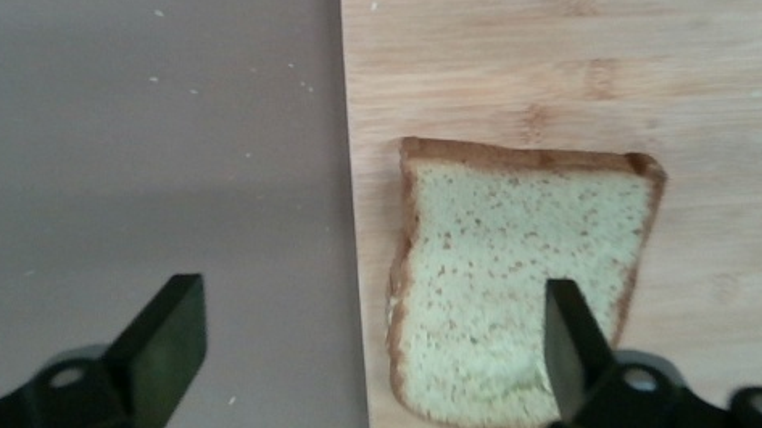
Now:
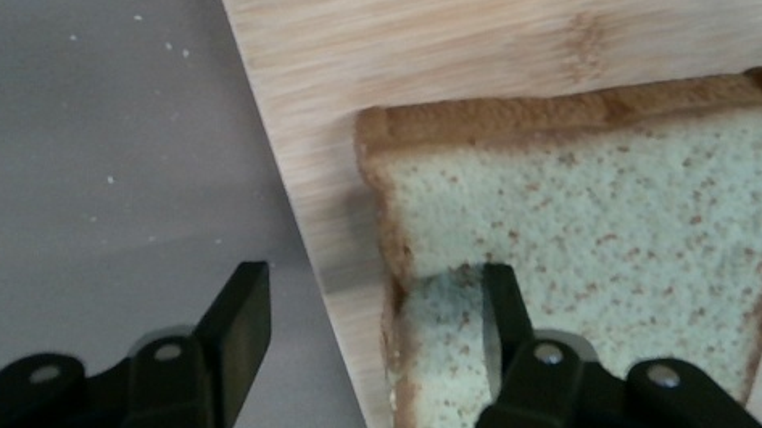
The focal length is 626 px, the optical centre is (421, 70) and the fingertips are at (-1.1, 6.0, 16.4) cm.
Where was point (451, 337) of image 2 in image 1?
[432, 280]
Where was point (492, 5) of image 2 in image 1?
[485, 91]
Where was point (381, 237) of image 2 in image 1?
[404, 208]
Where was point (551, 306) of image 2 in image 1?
[493, 272]
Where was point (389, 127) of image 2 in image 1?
[420, 146]
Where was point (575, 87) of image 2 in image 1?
[526, 146]
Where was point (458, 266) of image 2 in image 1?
[444, 234]
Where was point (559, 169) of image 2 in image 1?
[508, 187]
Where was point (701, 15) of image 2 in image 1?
[601, 116]
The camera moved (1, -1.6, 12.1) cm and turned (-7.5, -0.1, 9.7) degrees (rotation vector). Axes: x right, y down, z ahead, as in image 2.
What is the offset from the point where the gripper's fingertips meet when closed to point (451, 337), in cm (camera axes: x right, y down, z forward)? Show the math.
Same point in image 1: (432, 280)
Lens distortion: small
Without the rotation = (432, 280) rotated by (7.5, 0.1, -9.7) degrees = (460, 188)
Disparity in y = 188 - 337 = -149 px
Pixels from centre = 188 - 70 = 118 px
Depth = (focal length * move down - pixels from centre * move ahead) / disparity = (626 * (-1.6) - 118 * 12.1) / (-149) = (-1001.6 - 1427.8) / (-149) = -2429.4 / (-149) = 16.3 cm
Right of the camera = (x - centre x) * depth / focal length = (451 - 421) * 16.3 / 626 = 0.8 cm
Down from the camera = (y - centre y) * depth / focal length = (337 - 70) * 16.3 / 626 = 7.0 cm
Offset = (right, down, depth) - fingertips = (0.8, 7.0, 16.3) - (-1.1, 6.0, 16.4) = (1.9, 1.0, -0.1) cm
Between the fingers? maybe
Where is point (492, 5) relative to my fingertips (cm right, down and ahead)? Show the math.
Same point in image 1: (485, 91)
Lens distortion: small, but the point shifts too little to triangulate reliably
Depth: about 14.7 cm
Right of the camera = (x - centre x) * depth / focal length = (492 - 421) * 14.7 / 626 = 1.7 cm
Down from the camera = (y - centre y) * depth / focal length = (5 - 70) * 14.7 / 626 = -1.5 cm
Offset = (right, down, depth) - fingertips = (1.7, -1.5, 14.7) - (-1.1, 6.0, 16.4) = (2.8, -7.5, -1.7) cm
Between the fingers? no
